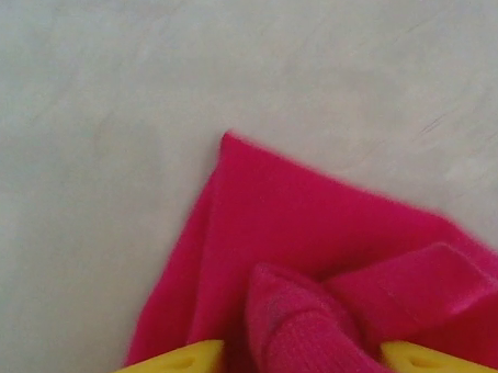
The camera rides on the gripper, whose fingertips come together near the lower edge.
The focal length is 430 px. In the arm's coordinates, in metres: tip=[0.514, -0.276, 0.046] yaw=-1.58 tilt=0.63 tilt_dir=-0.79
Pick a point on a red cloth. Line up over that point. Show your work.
Red cloth: pixel (297, 267)
Going straight down, the gripper lands at: (270, 339)
Gap right in the image ≈ 0.003 m
Gap up in the image ≈ 0.020 m
Image right, in the arm's axes = (cos(yaw), sin(yaw)) = (cos(-1.58), sin(-1.58)) = (-0.009, -1.000)
Image up, in the arm's axes = (-sin(yaw), cos(yaw)) = (1.000, -0.009)
Move = gap right × image right + gap up × image up = 0.003 × (-0.009, -1.000) + 0.020 × (1.000, -0.009) = (0.020, -0.003) m
Goal = tip + move = (0.514, -0.276) + (0.020, -0.003) = (0.534, -0.279) m
Length of the move = √(0.020² + (-0.003)²) = 0.02022 m
Lined up before moving (within 0.02 m)? 0.02022 ≥ 0.02, so no
